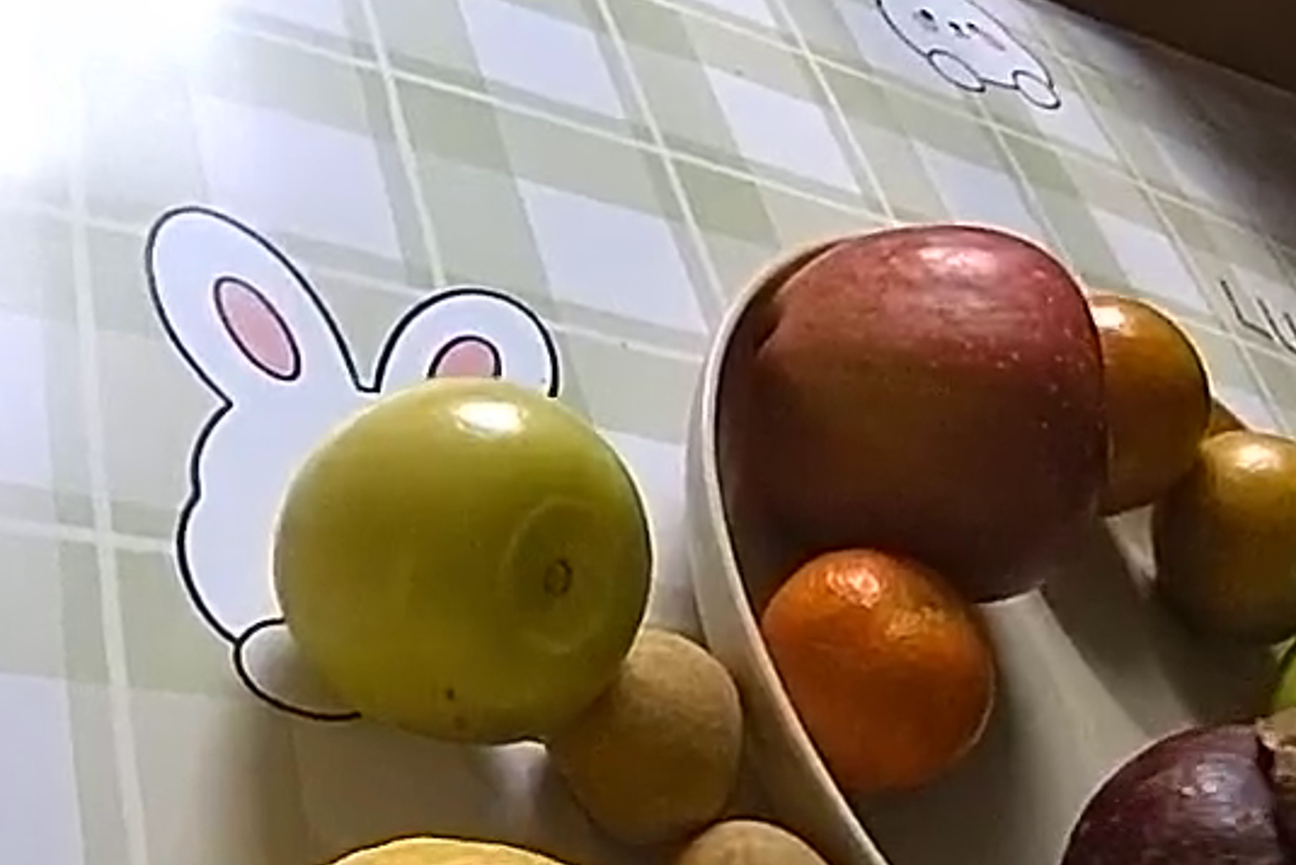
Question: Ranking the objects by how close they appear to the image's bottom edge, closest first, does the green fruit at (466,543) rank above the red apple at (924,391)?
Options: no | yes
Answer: yes

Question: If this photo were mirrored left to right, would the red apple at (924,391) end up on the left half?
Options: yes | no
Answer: yes

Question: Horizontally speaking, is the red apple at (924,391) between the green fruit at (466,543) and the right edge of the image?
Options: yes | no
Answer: yes

